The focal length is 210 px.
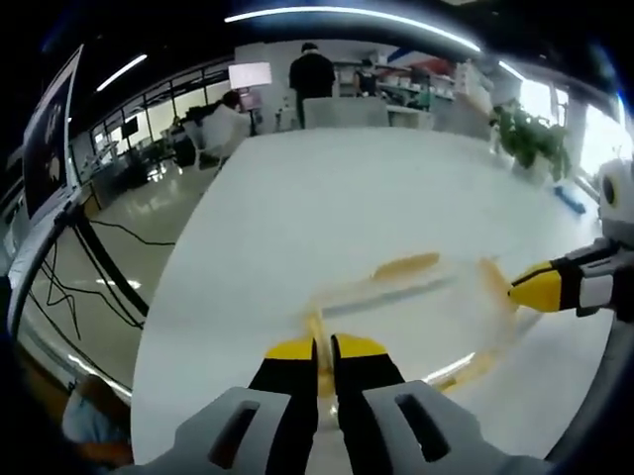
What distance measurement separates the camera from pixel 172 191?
105.67 inches

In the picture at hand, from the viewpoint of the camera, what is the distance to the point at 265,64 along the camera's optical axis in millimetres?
1945

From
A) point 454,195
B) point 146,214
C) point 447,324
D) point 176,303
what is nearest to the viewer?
point 447,324

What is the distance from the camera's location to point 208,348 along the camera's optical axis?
15.3 cm

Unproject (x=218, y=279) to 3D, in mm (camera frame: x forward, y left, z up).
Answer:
(219, 121, -48)

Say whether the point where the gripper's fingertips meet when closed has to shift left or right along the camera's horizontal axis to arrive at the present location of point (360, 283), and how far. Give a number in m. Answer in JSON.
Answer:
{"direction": "right", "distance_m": 0.040}

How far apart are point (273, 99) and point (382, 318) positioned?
4.541 metres

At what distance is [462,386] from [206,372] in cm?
21.6

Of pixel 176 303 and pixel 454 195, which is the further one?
pixel 454 195

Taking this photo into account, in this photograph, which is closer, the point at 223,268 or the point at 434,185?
the point at 223,268

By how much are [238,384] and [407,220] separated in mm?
287

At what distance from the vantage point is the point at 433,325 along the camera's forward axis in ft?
0.525

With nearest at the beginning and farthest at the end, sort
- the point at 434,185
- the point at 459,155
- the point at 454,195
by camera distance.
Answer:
the point at 454,195, the point at 434,185, the point at 459,155

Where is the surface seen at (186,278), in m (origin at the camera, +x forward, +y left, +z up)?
(0.220, 0.171, -0.051)

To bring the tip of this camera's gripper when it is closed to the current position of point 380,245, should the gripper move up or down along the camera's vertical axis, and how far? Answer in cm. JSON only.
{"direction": "up", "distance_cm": 4.1}

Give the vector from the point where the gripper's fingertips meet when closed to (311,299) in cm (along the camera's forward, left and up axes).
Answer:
(7.2, 0.8, -0.8)

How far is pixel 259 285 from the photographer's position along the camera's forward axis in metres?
0.212

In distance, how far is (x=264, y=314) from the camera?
0.184 m

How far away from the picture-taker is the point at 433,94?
3289 millimetres

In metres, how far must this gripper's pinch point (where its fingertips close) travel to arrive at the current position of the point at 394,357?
0.078

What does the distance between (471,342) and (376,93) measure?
438.0cm

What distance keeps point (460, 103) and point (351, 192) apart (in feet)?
5.098

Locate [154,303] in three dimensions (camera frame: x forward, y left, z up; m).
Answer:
(0.189, 0.210, -0.081)

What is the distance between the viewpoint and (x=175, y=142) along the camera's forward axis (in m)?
2.988

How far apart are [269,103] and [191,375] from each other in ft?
14.921

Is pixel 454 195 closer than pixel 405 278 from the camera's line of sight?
No

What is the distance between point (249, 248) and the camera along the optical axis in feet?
0.846
